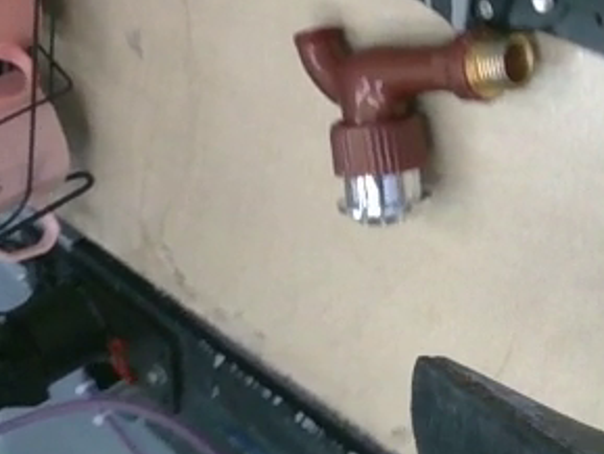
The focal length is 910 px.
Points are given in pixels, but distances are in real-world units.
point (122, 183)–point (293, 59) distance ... 21.0 centimetres
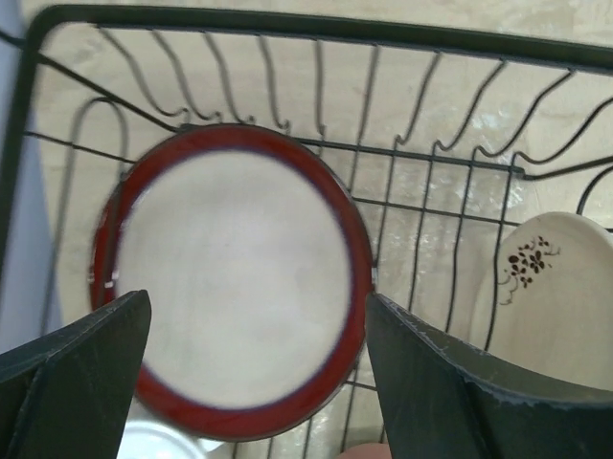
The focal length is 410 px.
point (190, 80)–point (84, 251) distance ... 17.2 centimetres
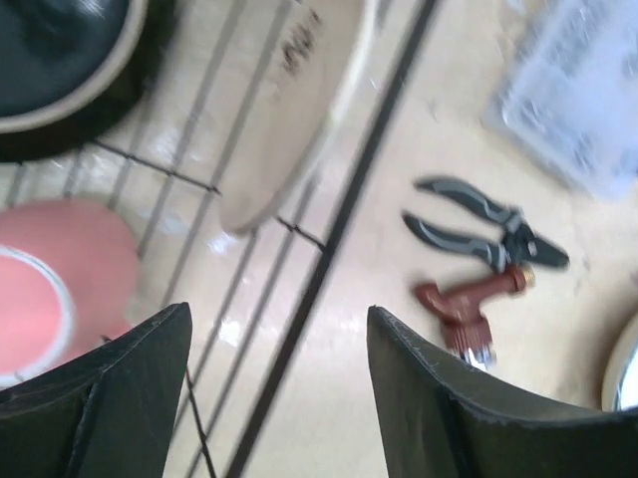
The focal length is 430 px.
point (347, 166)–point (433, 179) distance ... 7.2 centimetres
